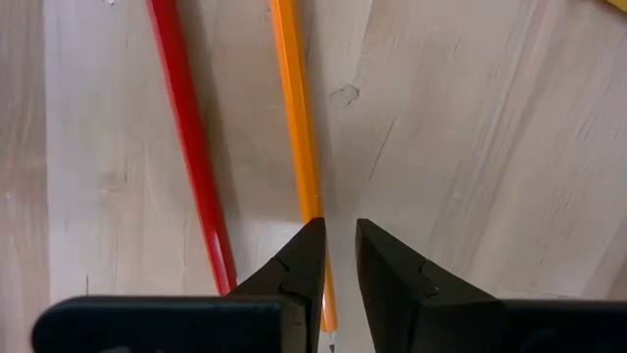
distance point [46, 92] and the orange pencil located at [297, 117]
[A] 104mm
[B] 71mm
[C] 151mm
B
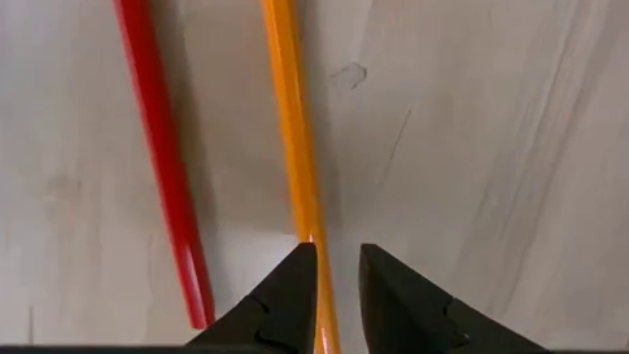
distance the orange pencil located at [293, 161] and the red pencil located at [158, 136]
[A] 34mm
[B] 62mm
A
